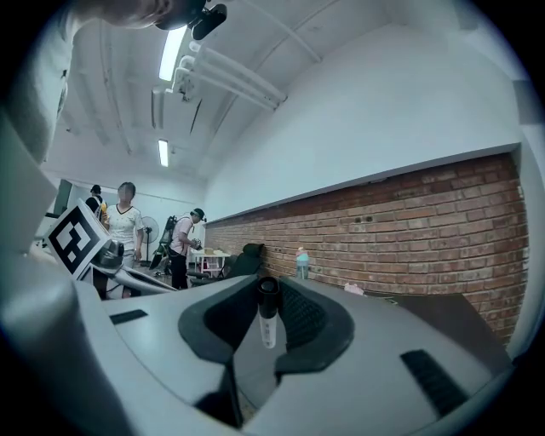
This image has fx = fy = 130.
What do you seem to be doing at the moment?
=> Gripping a small dark-topped object
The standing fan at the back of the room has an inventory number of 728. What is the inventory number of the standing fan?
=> 728
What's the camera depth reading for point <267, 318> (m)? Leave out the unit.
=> 0.10
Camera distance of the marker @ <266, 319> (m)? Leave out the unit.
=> 0.10
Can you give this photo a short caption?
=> Gripper view of a room with a brick wall
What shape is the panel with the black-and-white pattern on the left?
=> Square
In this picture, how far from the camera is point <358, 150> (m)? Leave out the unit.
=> 0.67
